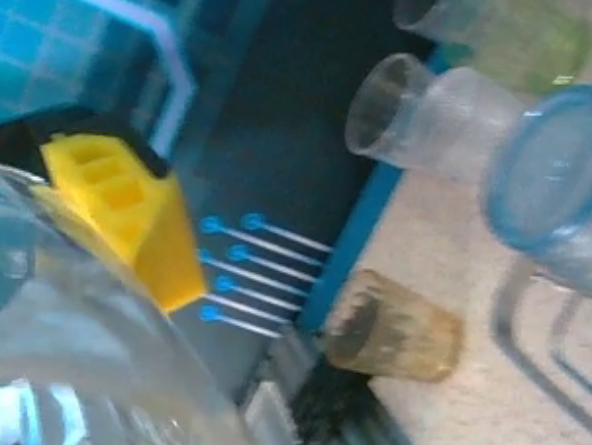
**How far off is pixel (465, 295) from whoever took this picture? Answer in m. Number only.**
0.584

**How much is the distance from pixel (106, 228) to pixel (567, 263)? Answer in m. Number only.**
0.184

**What's the depth of pixel (583, 149) in this frame? Answer in m. Number only.**
0.286

**Of pixel (106, 228) and pixel (567, 263), which has the smaller depth?**
pixel (106, 228)

**Between pixel (583, 149) and pixel (167, 183), how far is it? Answer in m. Number only.**
0.164

**What's the camera's distance to pixel (496, 269)? Answer in m. Number only.**
0.563

